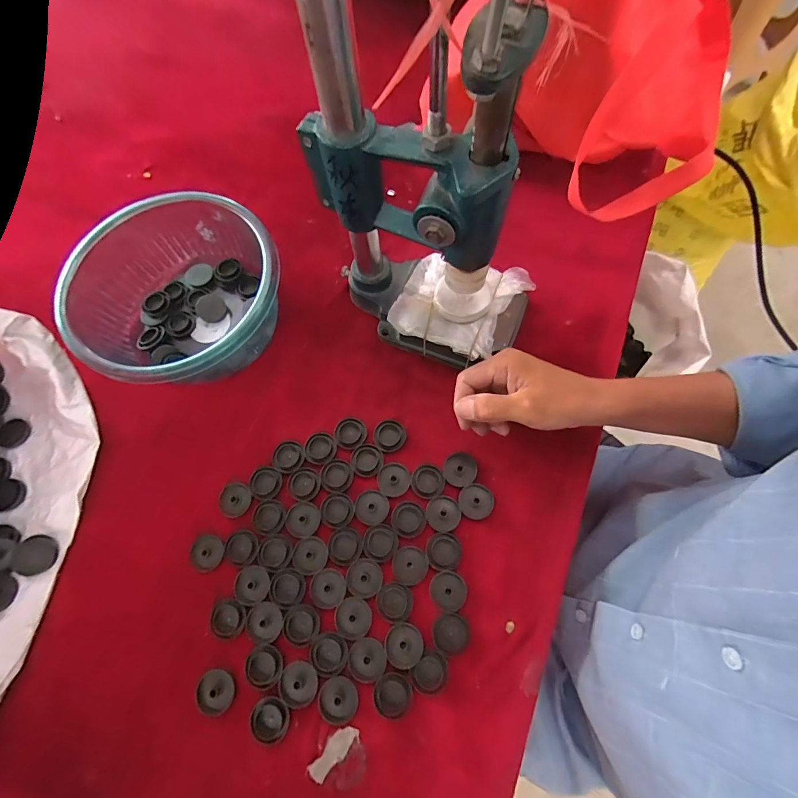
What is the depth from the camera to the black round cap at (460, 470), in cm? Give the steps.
Opposite edges: (460, 452), (460, 488)
Physical size parallel to the image plane ≈ 3.6 cm
Size in the image = 488 − 452 = 36 px
Focal length ≈ 390 px
Depth = focal length × physical size ÷ size in the image = 390 × 3.6 ÷ 36 = 39.0 cm
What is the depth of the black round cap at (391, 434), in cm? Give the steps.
Opposite edges: (372, 436), (406, 436)
Physical size parallel to the image plane ≈ 3.5 cm
Size in the image = 406 − 372 = 34 px
Depth = focal length × physical size ÷ size in the image = 390 × 3.5 ÷ 34 = 40.1 cm
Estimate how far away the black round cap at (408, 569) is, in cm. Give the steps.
Opposite edges: (410, 546), (410, 586)
Physical size parallel to the image plane ≈ 3.8 cm
Size in the image = 586 − 546 = 40 px
Depth = focal length × physical size ÷ size in the image = 390 × 3.8 ÷ 40 = 37.0 cm
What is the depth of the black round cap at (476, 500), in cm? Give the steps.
Opposite edges: (476, 483), (476, 520)
Physical size parallel to the image plane ≈ 3.6 cm
Size in the image = 520 − 483 = 37 px
Depth = focal length × physical size ÷ size in the image = 390 × 3.6 ÷ 37 = 37.9 cm
